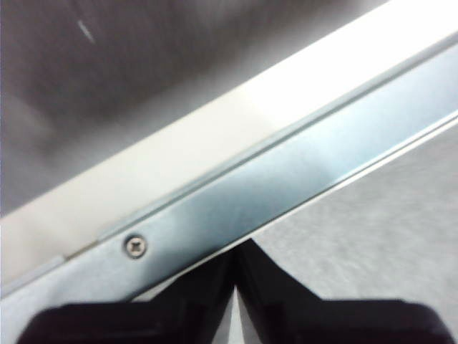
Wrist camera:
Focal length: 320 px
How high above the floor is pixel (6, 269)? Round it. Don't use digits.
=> eight centimetres
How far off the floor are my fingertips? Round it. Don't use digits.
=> seven centimetres
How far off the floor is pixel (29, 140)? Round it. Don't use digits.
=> zero centimetres
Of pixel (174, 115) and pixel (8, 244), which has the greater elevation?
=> pixel (8, 244)
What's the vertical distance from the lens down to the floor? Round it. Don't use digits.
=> eighteen centimetres
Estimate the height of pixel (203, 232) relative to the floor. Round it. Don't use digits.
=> nine centimetres
